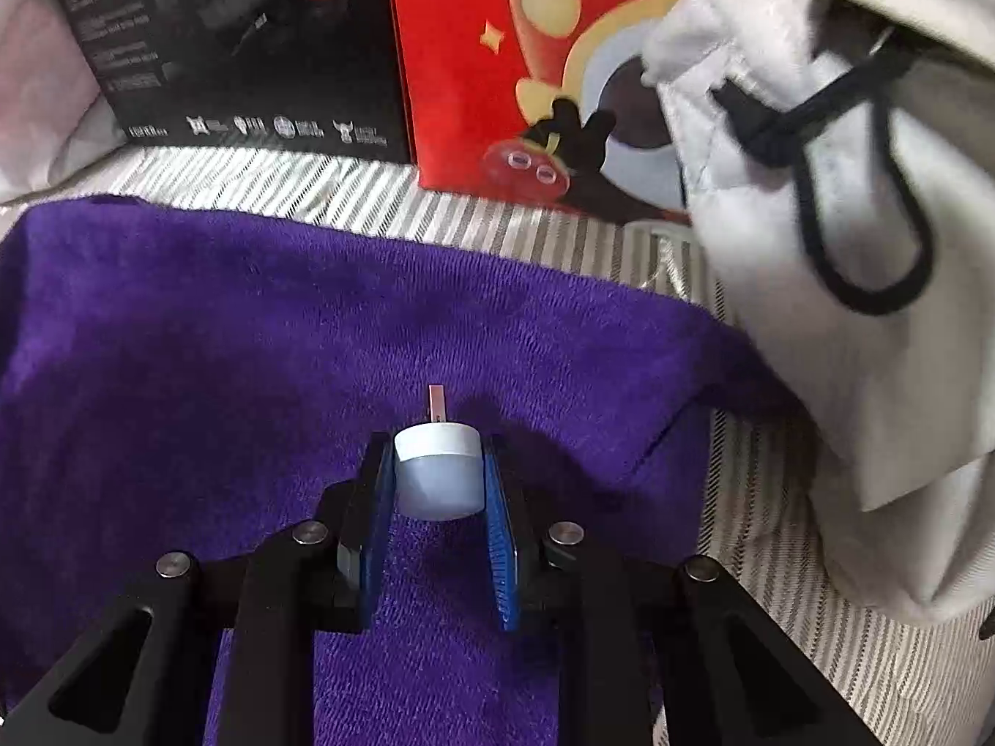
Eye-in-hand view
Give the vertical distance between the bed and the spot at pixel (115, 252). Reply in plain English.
It's 0.025 m up.
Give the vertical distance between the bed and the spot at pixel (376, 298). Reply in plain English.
Its height is 0.026 m.
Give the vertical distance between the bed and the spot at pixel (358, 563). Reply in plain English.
Its height is 0.062 m.
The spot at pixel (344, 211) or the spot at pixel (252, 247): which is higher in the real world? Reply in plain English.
The spot at pixel (252, 247) is higher.
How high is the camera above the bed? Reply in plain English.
The camera is at 0.140 m.
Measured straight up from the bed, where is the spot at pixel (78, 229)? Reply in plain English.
It's 0.033 m up.
